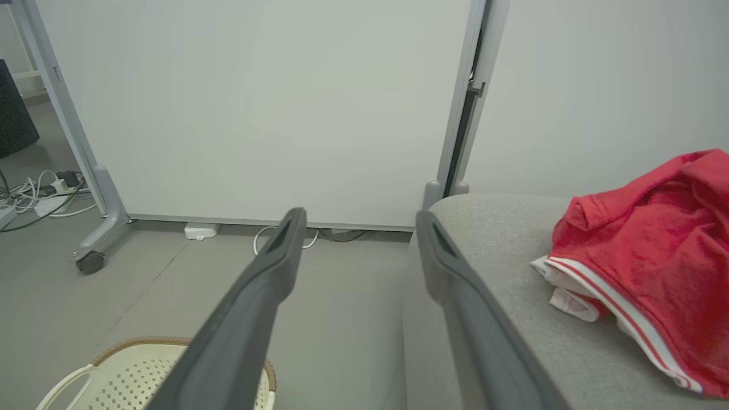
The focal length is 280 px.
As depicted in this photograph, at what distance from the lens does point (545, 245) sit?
346 mm

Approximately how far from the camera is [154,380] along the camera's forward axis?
1.512 ft

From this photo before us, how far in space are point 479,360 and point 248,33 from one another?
2.345 feet

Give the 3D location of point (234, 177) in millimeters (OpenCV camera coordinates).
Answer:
(-353, -74, 771)

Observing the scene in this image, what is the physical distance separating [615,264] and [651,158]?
0.740 metres

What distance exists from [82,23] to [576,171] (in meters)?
1.239

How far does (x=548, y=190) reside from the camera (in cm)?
76.0

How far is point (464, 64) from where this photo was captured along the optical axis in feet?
1.996

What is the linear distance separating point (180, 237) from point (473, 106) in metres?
0.934

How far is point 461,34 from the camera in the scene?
577 mm

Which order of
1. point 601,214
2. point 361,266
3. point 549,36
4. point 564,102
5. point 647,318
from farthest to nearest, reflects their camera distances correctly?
point 361,266 > point 564,102 > point 549,36 > point 601,214 > point 647,318

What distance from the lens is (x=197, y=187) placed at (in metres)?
0.790

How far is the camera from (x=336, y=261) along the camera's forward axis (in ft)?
2.680

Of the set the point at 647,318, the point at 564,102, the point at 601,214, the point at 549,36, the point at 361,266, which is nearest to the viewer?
the point at 647,318

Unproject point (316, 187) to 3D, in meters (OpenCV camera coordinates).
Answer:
(-0.128, -0.046, 0.782)

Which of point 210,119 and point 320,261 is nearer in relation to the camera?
point 210,119

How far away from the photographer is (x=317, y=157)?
733mm

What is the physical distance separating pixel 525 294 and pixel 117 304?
2.836ft

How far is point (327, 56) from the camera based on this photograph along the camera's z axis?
60.7 centimetres

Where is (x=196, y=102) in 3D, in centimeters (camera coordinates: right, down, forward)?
(-40.1, -24.7, 66.4)

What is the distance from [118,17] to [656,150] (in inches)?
51.64

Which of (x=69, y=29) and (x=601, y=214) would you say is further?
(x=69, y=29)

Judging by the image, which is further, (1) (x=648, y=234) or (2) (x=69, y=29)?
(2) (x=69, y=29)
